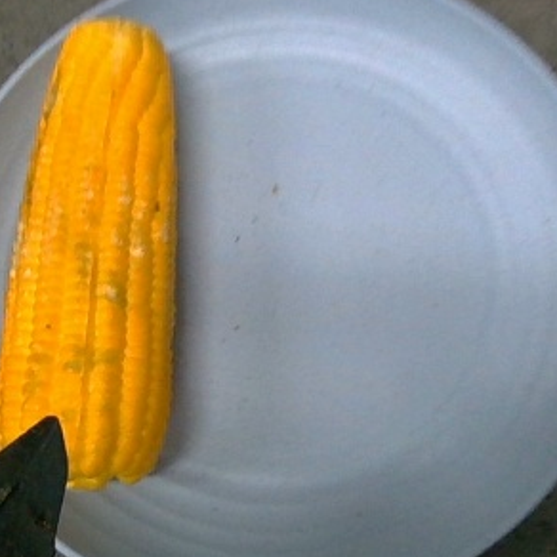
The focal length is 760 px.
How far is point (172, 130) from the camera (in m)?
0.264
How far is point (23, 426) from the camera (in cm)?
20.8
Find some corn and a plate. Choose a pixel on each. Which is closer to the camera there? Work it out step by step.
Corn: at (86, 361), depth ~ 21.3 cm
Plate: at (405, 239), depth ~ 26.8 cm
Depths: 21.3 < 26.8
Closer to the camera: corn
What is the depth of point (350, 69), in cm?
29.0
